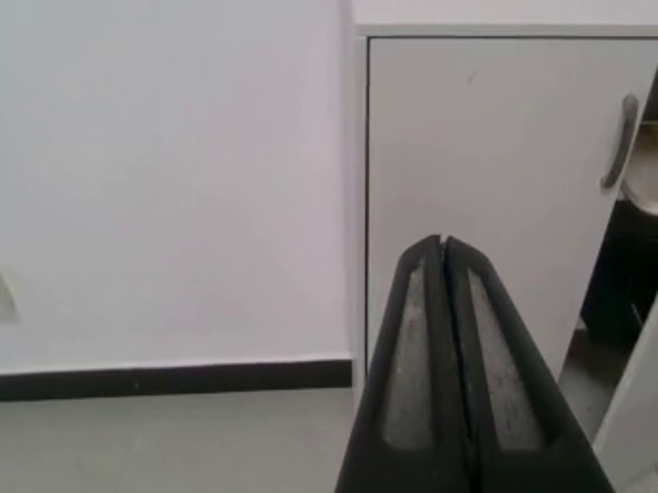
point (x=67, y=205) distance to camera:
105.4 centimetres.
point (x=425, y=218) distance from lens:
67.6 centimetres.
lens-to-point (x=4, y=308) distance:
117.3 centimetres.
point-to-point distance point (x=469, y=125)–point (x=4, y=308):
94.1 centimetres.
point (x=588, y=266) depth estimate:
73.7 centimetres.
viewer distance to point (x=205, y=339):
124.3 centimetres.
point (x=67, y=205) → point (x=115, y=2) length:
34.6 centimetres.
camera-to-point (x=469, y=125) distance:
61.2 centimetres.
